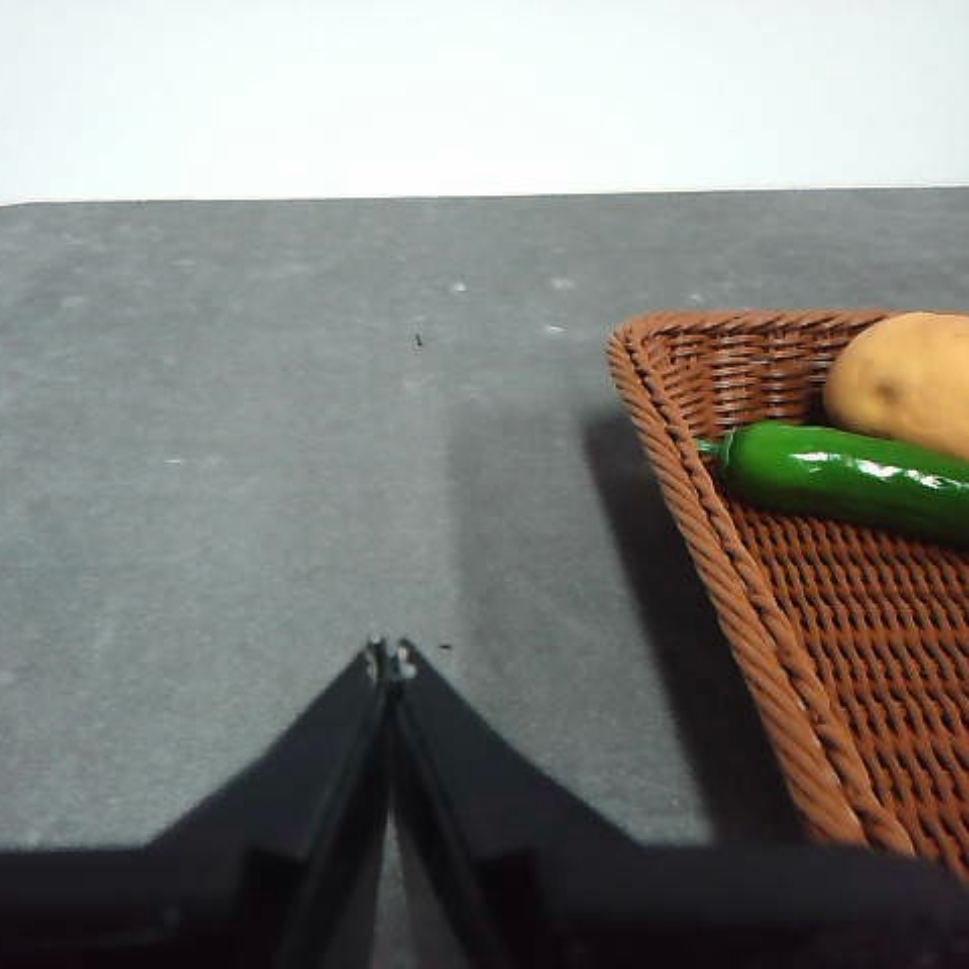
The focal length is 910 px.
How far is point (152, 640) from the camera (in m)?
0.311
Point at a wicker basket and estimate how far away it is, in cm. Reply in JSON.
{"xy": [873, 640], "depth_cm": 29.4}
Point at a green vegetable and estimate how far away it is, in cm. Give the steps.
Pixel: (824, 473)
Edge pixels: (854, 522), (872, 439)
Apparent span = sqrt((872 - 854)^2 + (522 - 439)^2) = 85 px
Actual span: about 3.1 cm
Distance = focal length * actual span / apparent span = 910 * 3.1 / 85 = 33.2 cm
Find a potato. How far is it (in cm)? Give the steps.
Pixel: (923, 378)
Edge pixels: (918, 442), (954, 316)
Apparent span = sqrt((954 - 918)^2 + (442 - 316)^2) = 131 px
Actual span: about 5.0 cm
Distance = focal length * actual span / apparent span = 910 * 5.0 / 131 = 34.7 cm
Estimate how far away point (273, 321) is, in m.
0.537
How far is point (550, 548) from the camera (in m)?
0.354
